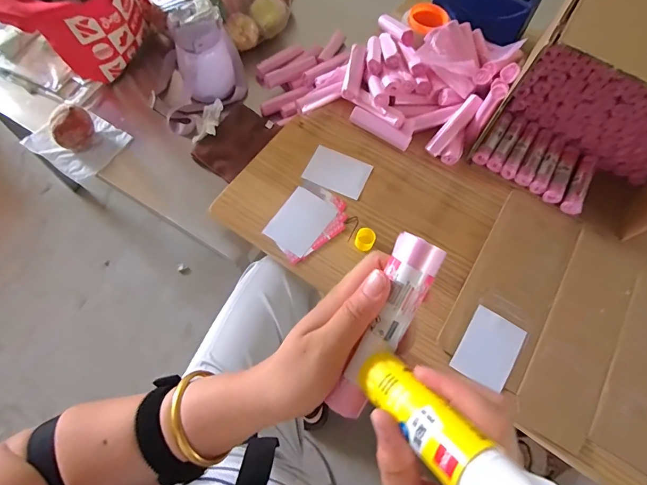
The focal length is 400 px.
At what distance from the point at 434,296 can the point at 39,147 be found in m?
0.818

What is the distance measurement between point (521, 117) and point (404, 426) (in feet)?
2.395

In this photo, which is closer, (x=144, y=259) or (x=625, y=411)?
(x=625, y=411)

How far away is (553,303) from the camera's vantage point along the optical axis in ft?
2.109

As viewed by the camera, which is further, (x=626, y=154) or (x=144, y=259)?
(x=144, y=259)

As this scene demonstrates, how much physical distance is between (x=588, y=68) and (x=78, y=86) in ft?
3.205

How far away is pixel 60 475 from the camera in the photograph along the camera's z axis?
0.889 ft

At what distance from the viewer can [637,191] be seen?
74.1cm

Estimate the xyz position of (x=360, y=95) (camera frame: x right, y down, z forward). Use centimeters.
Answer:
(7.0, -27.7, 75.8)

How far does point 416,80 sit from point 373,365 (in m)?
0.645

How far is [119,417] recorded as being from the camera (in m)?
0.288

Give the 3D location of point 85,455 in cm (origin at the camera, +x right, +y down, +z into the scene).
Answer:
(-16.6, 14.9, 27.6)

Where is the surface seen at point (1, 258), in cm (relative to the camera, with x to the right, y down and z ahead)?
(-102.7, 5.3, 125.9)

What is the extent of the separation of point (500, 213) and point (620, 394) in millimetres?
320

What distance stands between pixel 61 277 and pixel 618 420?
1.383m

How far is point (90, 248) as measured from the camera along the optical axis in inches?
48.41

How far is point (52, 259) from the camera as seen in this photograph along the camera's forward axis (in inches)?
48.58

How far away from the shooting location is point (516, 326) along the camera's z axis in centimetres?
62.1

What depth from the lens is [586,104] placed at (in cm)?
68.3

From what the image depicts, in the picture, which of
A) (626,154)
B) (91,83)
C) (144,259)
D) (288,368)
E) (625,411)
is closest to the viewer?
(288,368)

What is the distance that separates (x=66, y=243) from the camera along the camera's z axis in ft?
4.115

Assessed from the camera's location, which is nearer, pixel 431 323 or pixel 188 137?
pixel 431 323

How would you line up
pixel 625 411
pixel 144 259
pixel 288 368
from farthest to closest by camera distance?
pixel 144 259
pixel 625 411
pixel 288 368
